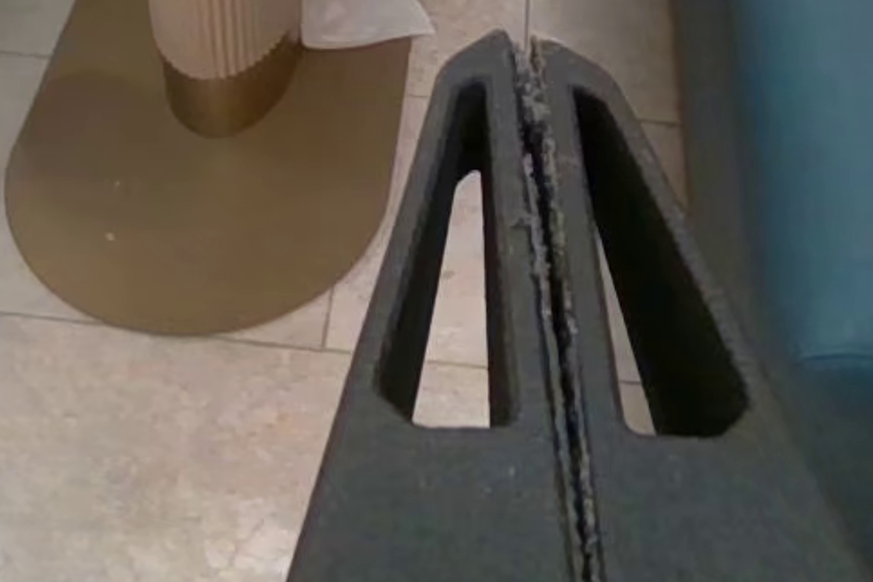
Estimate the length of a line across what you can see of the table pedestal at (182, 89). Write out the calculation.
Physical span ≈ 37.9 cm
Edges: (48, 69), (398, 122)
Span in the image = √((398 − 48)² + (122 − 69)²) = 354 px
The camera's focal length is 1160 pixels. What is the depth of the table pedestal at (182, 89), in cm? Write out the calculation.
Distance from the camera = focal length × physical span ÷ span in the image = 1160 × 37.9 ÷ 354 = 124.2 cm
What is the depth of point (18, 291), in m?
1.065
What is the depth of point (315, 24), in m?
1.279
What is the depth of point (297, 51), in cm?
122.3
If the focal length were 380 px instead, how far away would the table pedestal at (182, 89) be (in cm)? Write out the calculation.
Distance from the camera = focal length × physical span ÷ span in the image = 380 × 37.9 ÷ 354 = 40.7 cm
